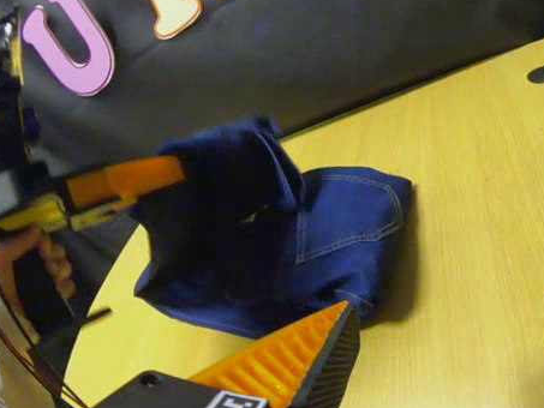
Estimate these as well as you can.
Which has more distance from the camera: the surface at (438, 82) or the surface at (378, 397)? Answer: the surface at (438, 82)
